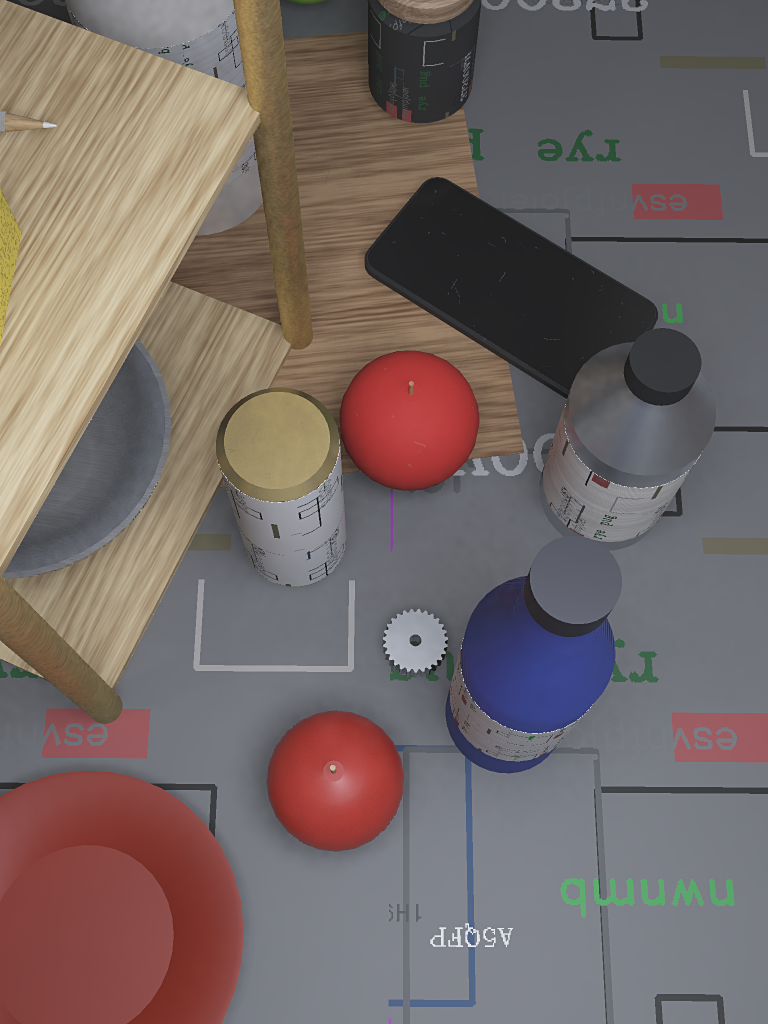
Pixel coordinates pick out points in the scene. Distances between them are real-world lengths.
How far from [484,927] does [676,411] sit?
0.258 metres

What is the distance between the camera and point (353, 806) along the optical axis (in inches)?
21.41

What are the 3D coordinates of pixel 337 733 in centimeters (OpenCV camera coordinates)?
(-2.1, 10.1, 55.5)

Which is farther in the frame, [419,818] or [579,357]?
[579,357]

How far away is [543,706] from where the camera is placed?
465 millimetres

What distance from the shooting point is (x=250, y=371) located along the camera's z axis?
67.2 cm

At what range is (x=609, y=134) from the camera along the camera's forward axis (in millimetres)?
734

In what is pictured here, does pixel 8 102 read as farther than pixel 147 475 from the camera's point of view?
No

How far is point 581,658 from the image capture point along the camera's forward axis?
1.459 ft

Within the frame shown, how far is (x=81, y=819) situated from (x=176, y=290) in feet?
0.959

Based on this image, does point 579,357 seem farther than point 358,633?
Yes

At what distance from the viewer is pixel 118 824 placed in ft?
1.919

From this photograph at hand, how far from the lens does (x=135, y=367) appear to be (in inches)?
25.30

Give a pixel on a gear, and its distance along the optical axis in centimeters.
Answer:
(417,632), 61.4 centimeters

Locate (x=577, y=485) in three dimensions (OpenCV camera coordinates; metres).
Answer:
(0.092, -0.013, 0.584)

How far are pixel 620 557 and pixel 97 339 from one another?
310 mm

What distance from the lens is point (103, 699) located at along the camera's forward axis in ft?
1.886

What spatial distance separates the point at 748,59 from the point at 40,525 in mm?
508
